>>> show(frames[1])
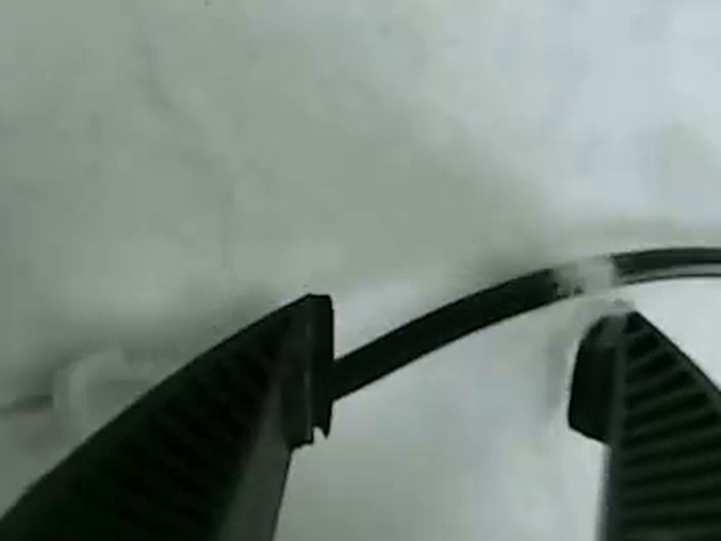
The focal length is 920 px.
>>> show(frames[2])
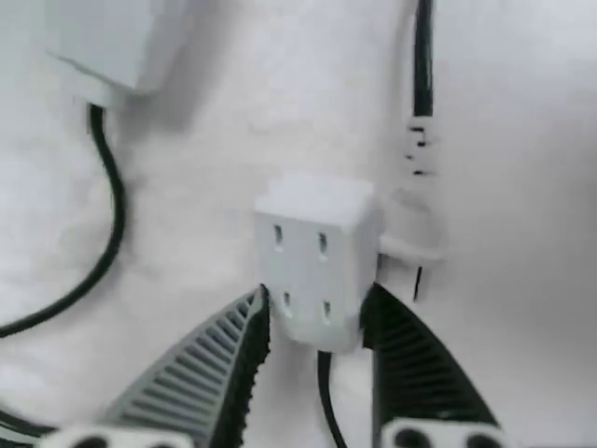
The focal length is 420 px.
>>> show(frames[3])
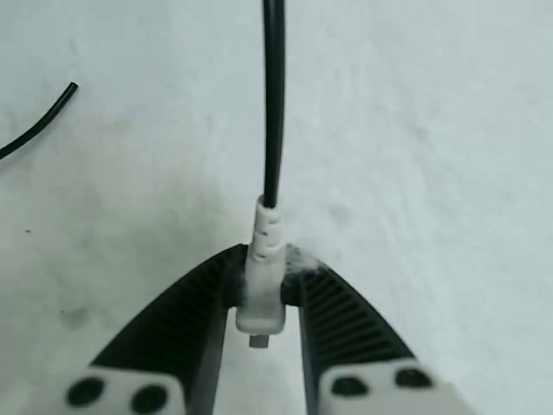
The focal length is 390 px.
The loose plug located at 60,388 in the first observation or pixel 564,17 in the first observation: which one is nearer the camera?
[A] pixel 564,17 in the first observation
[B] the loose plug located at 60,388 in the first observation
[A]
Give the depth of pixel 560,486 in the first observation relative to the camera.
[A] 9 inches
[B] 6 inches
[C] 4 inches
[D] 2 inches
[B]
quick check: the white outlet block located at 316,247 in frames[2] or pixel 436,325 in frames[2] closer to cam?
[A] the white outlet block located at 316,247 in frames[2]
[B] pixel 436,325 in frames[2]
[A]
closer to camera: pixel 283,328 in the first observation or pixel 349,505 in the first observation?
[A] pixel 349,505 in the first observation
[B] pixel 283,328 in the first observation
[B]
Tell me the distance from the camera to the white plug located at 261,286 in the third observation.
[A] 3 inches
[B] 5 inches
[B]
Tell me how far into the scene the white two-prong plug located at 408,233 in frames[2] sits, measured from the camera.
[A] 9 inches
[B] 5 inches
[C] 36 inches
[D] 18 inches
[B]
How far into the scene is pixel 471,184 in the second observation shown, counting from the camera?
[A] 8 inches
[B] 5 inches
[B]
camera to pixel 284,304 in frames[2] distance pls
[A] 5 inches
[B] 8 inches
[A]
